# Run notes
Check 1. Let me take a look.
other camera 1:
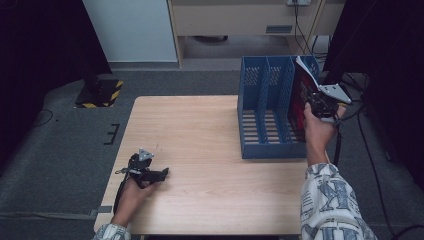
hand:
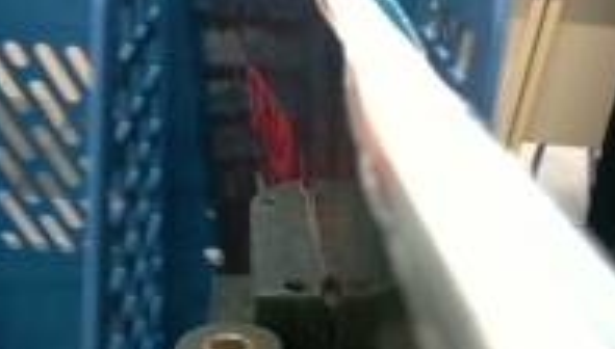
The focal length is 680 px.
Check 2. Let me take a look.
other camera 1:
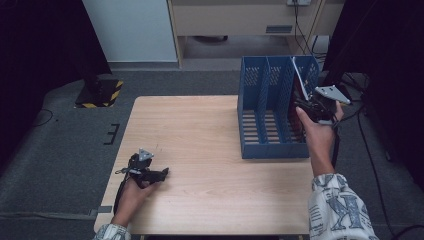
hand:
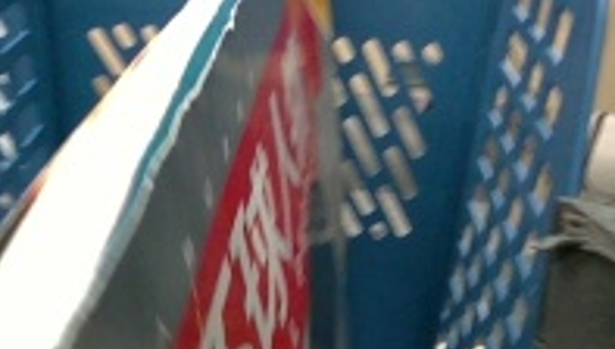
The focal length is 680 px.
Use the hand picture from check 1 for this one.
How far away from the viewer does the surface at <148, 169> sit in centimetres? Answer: 19.9 cm.
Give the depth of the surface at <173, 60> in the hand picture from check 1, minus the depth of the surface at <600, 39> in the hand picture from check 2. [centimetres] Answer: 5.0 cm.
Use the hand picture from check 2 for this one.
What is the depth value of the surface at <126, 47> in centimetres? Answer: 25.1 cm.
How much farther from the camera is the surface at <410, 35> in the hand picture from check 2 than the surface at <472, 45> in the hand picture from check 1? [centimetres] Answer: 8.5 cm.
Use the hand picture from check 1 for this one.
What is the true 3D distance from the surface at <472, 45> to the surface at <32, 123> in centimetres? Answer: 15.9 cm.
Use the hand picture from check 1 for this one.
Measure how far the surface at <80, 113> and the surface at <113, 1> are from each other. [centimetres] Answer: 10.2 cm.
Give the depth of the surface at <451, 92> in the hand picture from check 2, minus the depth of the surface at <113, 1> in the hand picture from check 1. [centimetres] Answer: 10.9 cm.
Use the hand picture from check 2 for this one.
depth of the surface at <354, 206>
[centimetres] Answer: 28.0 cm.
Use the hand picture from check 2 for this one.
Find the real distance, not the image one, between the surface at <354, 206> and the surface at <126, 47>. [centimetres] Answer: 11.0 cm.
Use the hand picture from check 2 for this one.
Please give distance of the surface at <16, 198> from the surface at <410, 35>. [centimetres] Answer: 15.1 cm.
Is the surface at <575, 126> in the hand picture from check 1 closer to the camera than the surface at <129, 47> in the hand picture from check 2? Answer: No.
